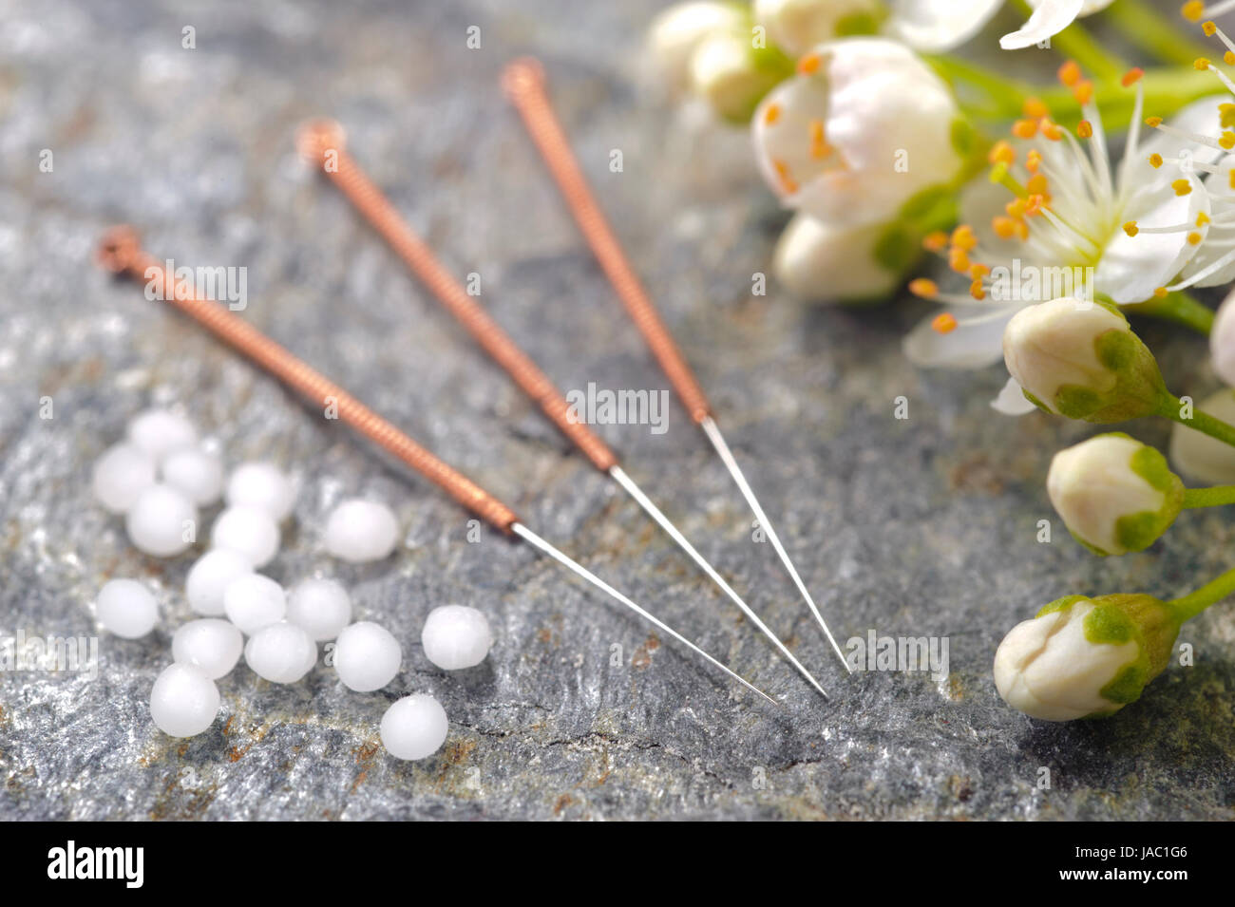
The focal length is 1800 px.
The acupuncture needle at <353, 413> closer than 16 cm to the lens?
Yes
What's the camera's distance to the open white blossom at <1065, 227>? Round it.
About 8 cm
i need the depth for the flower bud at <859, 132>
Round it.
About 8 cm
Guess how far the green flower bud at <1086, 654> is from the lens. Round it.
About 7 cm
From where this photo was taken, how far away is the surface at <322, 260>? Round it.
About 10 cm
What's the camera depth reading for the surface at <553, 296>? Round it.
About 10 cm
